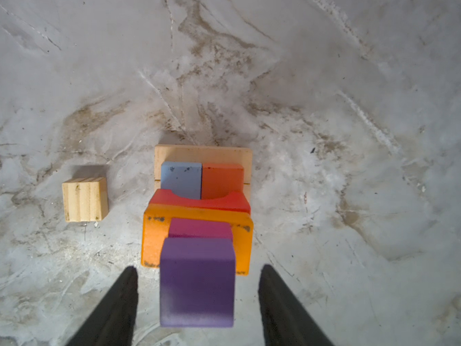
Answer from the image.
If the purple cube located at (198,261) started tipping sideways toward the tan cube located at (84,192), which side of the purple cube located at (198,261), left or right as the camera sees it, would need a brace? Left.
Turning the camera which way, right or left, would fail to move the tan cube located at (84,192) toward the centre of the frame? Right.
With focus locked on the tan cube located at (84,192), does the purple cube located at (198,261) sit in front of the focus or behind the focus? In front of the focus.
In a camera frame with z pointing forward, is the z-offset from the purple cube located at (198,261) to the tan cube located at (84,192) negative or positive? Positive.
If your eyes travel up the frame, which of the light blue block located at (180,174) or the purple cube located at (198,261) is the final one they meet? The light blue block.
Would the light blue block located at (180,174) need a longer hook than the magenta block located at (184,229) to pull it in to the camera? Yes.
